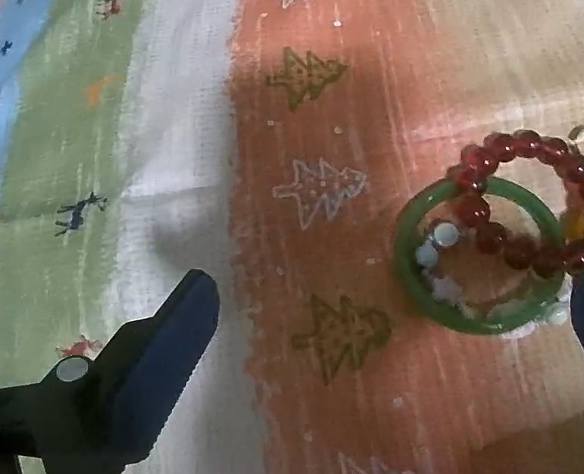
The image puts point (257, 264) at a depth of 8.3 inches.
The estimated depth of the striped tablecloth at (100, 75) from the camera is 10.9 inches.
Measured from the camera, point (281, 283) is 8.1 inches away.
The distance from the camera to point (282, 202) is 8.5 inches.
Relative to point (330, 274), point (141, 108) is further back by 2.2 inches.
